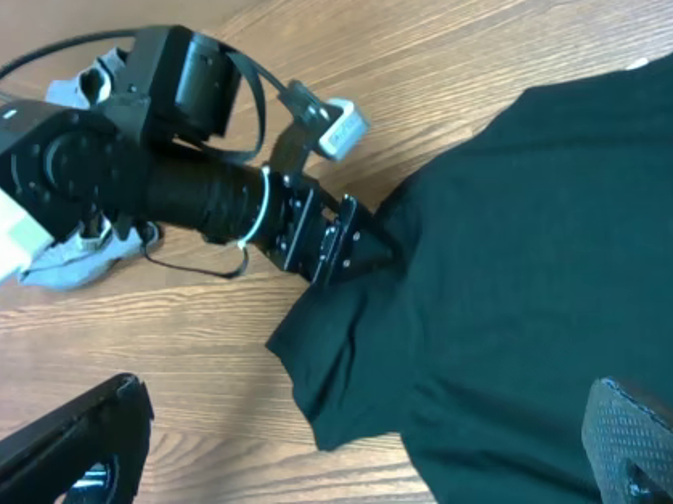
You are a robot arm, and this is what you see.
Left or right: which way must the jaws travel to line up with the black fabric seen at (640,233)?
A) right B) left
A)
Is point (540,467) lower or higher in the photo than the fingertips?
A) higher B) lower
B)
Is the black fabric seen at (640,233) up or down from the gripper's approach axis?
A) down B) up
A)
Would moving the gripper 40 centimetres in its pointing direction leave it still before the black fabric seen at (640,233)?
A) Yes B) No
B)
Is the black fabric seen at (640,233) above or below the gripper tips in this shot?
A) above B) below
A)
